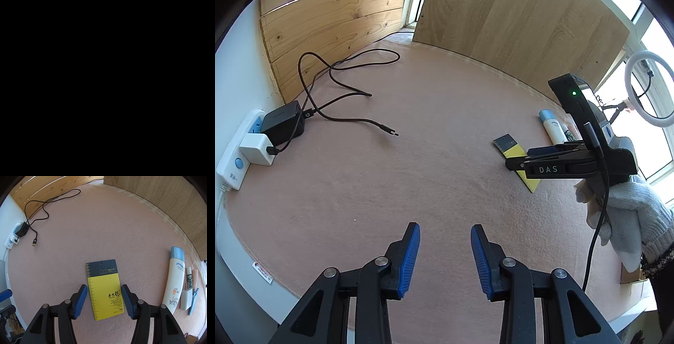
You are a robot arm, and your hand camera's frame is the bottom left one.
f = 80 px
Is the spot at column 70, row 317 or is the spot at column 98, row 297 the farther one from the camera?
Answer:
the spot at column 98, row 297
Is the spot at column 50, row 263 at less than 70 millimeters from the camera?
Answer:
no
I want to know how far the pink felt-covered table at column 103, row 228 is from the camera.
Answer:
~150 millimeters
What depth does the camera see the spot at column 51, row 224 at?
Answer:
~162 millimeters
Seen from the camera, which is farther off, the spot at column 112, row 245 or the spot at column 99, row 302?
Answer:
the spot at column 112, row 245
